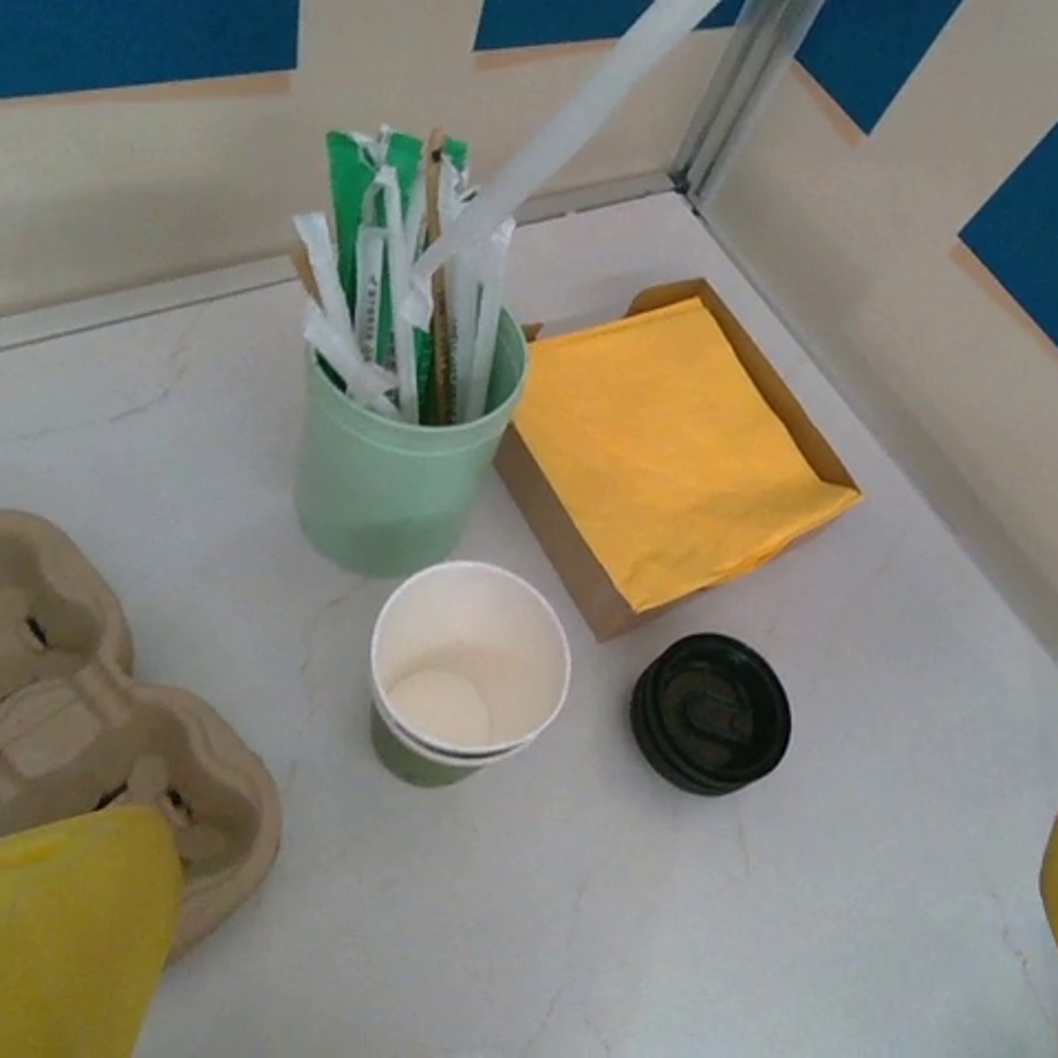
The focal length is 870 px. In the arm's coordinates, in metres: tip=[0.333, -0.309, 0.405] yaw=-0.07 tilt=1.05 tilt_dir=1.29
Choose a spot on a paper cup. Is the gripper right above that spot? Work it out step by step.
Paper cup: pixel (468, 662)
Going straight down, the gripper lands at: (336, 1018)
Error right in the image ≈ 0.041 m
Error up in the image ≈ 0.166 m
Image right, in the arm's axes = (cos(yaw), sin(yaw)) = (cos(-0.07), sin(-0.07)) = (0.998, -0.070)
Image up, in the arm's axes = (-sin(yaw), cos(yaw)) = (0.070, 0.998)
Move = error right × image right + error up × image up = 0.041 × (0.998, -0.070) + 0.166 × (0.070, 0.998) = (0.053, 0.163) m
Goal = tip + move = (0.333, -0.309) + (0.053, 0.163) = (0.386, -0.146) m
Distance to move = √(0.053² + 0.163²) = 0.171 m
Lined up (within 0.02 m)? 0.171 ≥ 0.02, so no
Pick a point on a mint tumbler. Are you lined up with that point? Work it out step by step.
Mint tumbler: pixel (400, 463)
Going straight down, the gripper lands at: (336, 1018)
Error right in the image ≈ -0.013 m (as if seen from straight overhead; perspective puts the point's pixel right of the landing spot)
Error up in the image ≈ 0.226 m
Image right, in the arm's axes = (cos(yaw), sin(yaw)) = (cos(-0.07), sin(-0.07)) = (0.998, -0.070)
Image up, in the arm's axes = (-sin(yaw), cos(yaw)) = (0.070, 0.998)
Move = error right × image right + error up × image up = -0.013 × (0.998, -0.070) + 0.226 × (0.070, 0.998) = (0.003, 0.226) m
Goal = tip + move = (0.333, -0.309) + (0.003, 0.226) = (0.336, -0.083) m
Distance to move = √(0.003² + 0.226²) = 0.226 m
Lined up (within 0.02 m)? 0.226 ≥ 0.02, so no
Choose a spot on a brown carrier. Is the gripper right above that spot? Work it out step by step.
Brown carrier: pixel (42, 706)
Going straight down, the gripper lands at: (336, 1018)
Error right in the image ≈ -0.140 m
Error up in the image ≈ 0.107 m
Image right, in the arm's axes = (cos(yaw), sin(yaw)) = (cos(-0.07), sin(-0.07)) = (0.998, -0.070)
Image up, in the arm's axes = (-sin(yaw), cos(yaw)) = (0.070, 0.998)
Move = error right × image right + error up × image up = -0.140 × (0.998, -0.070) + 0.107 × (0.070, 0.998) = (-0.132, 0.117) m
Goal = tip + move = (0.333, -0.309) + (-0.132, 0.117) = (0.201, -0.192) m
Distance to move = √((-0.132)² + 0.117²) = 0.176 m
Lined up (within 0.02 m)? 0.176 ≥ 0.02, so no
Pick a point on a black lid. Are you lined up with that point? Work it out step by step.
Black lid: pixel (710, 710)
Going straight down, the gripper lands at: (336, 1018)
Error right in the image ≈ 0.188 m
Error up in the image ≈ 0.160 m
Image right, in the arm's axes = (cos(yaw), sin(yaw)) = (cos(-0.07), sin(-0.07)) = (0.998, -0.070)
Image up, in the arm's axes = (-sin(yaw), cos(yaw)) = (0.070, 0.998)
Move = error right × image right + error up × image up = 0.188 × (0.998, -0.070) + 0.160 × (0.070, 0.998) = (0.199, 0.147) m
Goal = tip + move = (0.333, -0.309) + (0.199, 0.147) = (0.532, -0.162) m
Distance to move = √(0.199² + 0.147²) = 0.247 m
Lined up (within 0.02 m)? 0.247 ≥ 0.02, so no
